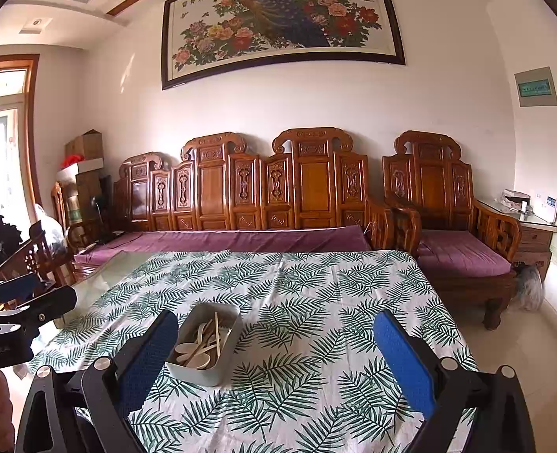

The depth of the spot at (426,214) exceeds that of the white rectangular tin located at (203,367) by 97.5 centimeters.
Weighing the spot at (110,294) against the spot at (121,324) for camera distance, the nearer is the spot at (121,324).
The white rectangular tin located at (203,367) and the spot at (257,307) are 24.8 centimeters apart.
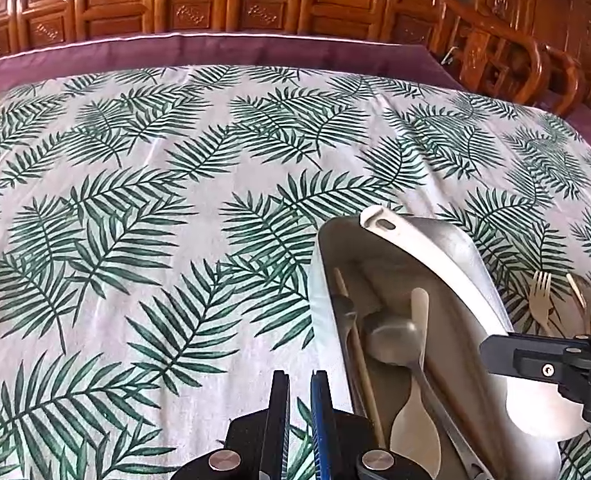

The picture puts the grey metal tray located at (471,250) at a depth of 27.4 centimeters.
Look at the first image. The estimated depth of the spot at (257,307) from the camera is 61.9 centimeters.
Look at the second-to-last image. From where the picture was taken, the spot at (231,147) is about 159.6 centimeters away.
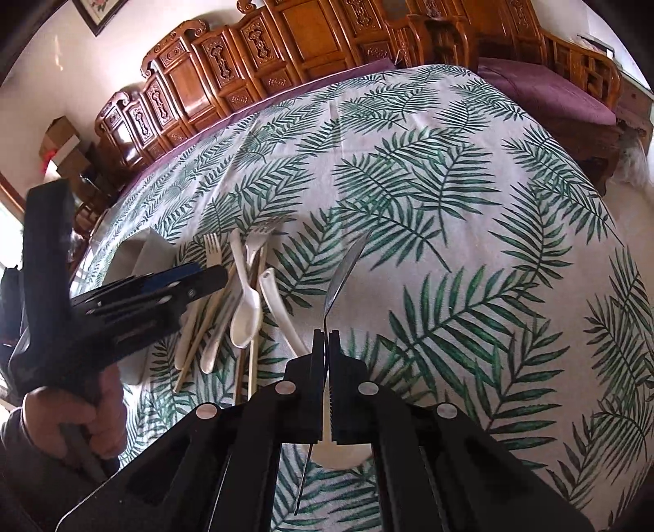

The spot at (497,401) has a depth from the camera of 11.4 centimeters.
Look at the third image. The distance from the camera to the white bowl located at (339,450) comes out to 13.4 centimeters.
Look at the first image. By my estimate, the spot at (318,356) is 44.0 centimeters from the camera.
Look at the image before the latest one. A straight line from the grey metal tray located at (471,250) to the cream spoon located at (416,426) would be 13.5 centimeters long.
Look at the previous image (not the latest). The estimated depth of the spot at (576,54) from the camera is 117.1 centimeters.
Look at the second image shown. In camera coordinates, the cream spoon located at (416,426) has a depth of 21.5 centimeters.
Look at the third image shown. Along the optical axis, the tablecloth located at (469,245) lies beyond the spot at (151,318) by 6.7 centimeters.
